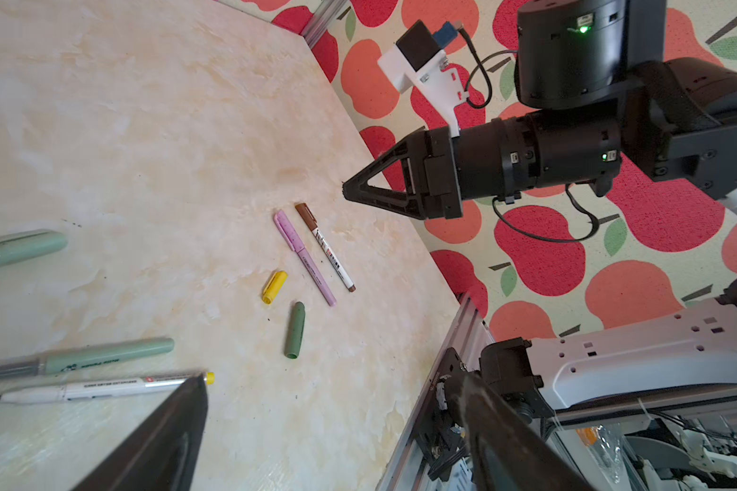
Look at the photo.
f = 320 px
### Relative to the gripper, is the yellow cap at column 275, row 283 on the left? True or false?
True.

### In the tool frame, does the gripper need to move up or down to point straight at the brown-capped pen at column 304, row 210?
down

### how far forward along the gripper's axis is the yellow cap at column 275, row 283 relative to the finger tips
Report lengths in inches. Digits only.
8.9

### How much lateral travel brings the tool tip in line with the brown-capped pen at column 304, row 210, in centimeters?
left 3.8

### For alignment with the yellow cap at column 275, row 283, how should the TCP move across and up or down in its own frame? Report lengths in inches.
left 2.4 and down 5.7

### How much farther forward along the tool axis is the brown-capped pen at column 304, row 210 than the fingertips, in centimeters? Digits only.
35.0

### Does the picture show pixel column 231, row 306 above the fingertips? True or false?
True.

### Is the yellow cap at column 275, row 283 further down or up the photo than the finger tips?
Up.

